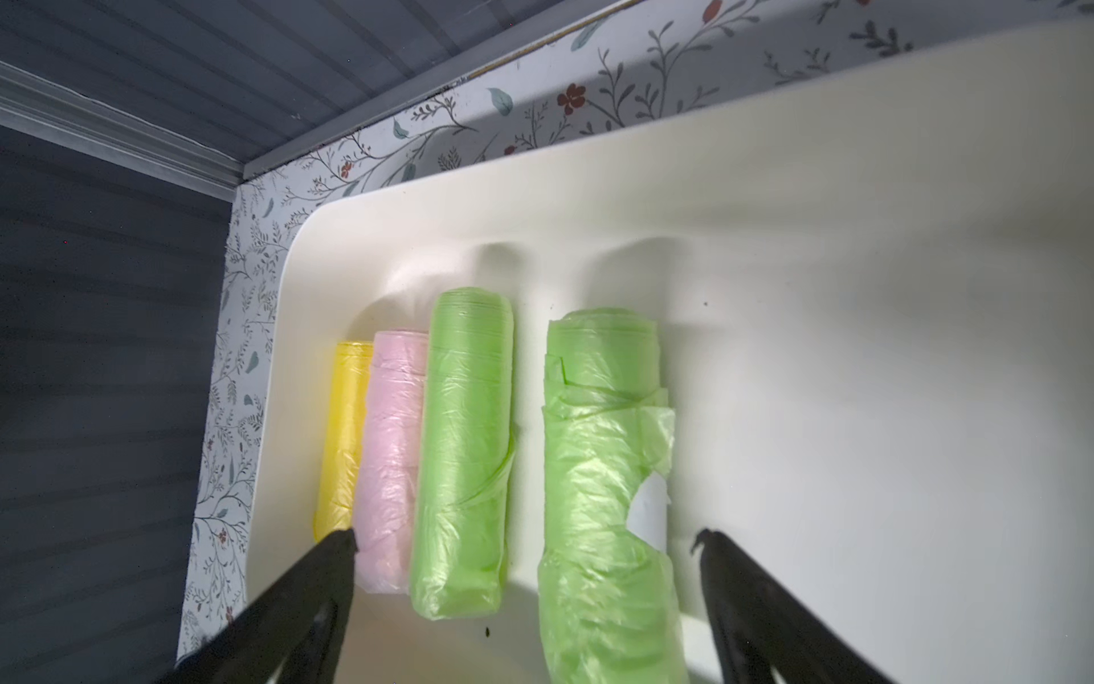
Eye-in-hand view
Q1. Estimate the pale-green plastic trash-bag roll at (457, 559)'s real width, not how big it looks in the image. No need to be exact.
A1. 5 centimetres

Q2. What's the 3D distance the pale-green plastic trash-bag roll at (457, 559) to the boxed pink roll at (385, 497)? No need to be exact.
A2. 6 centimetres

Q3. Which is at less depth: the boxed yellow roll at (355, 352) or the boxed pink roll at (385, 497)?
A3. the boxed pink roll

Q4. Work out how far the pale-green plastic trash-bag roll at (457, 559) is from the camera's viewpoint. No need to be exact.
A4. 19 centimetres

